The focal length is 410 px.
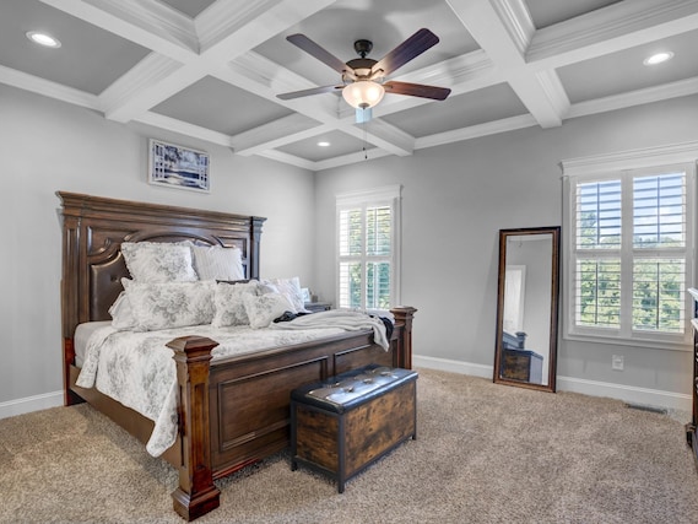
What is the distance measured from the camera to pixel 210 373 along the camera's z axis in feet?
6.90

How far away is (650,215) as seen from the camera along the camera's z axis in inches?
132

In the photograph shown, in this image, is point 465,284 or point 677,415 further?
point 465,284

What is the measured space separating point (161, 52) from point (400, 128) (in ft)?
8.21

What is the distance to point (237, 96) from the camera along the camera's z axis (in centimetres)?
364

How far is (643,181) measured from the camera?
3385mm

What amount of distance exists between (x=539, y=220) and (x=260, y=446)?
10.6ft

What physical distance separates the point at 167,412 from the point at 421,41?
2293 millimetres

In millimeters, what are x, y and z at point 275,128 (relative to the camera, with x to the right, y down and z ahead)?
(-756, -1383, 4243)

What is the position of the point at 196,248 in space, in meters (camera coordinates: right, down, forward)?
(-1.49, -0.13, 4.06)

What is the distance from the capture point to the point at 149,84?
3.14m

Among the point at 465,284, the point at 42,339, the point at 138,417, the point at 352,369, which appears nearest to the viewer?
the point at 138,417

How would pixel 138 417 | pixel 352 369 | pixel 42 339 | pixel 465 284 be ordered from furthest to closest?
pixel 465 284
pixel 42 339
pixel 352 369
pixel 138 417

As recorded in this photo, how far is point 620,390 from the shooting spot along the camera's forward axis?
3.49 m

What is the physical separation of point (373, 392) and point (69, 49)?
3.11 metres

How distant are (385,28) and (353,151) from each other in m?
2.67

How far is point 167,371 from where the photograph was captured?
2163mm

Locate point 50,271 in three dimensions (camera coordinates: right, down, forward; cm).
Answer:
(-246, 8, 348)

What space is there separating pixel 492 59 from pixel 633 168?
5.82 feet

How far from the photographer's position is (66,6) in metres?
2.20

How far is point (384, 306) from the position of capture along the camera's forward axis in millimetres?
5110

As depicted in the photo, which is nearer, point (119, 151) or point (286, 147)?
point (119, 151)

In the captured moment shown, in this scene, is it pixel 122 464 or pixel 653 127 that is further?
pixel 653 127
